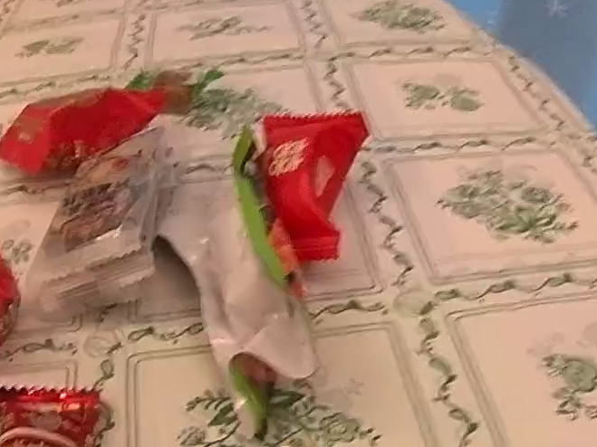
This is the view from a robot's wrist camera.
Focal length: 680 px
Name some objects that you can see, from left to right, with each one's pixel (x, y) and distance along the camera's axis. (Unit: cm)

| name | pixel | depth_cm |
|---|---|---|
| clear plastic wrapper | [96, 248] | 19.6 |
| red candy wrapper | [306, 161] | 22.5 |

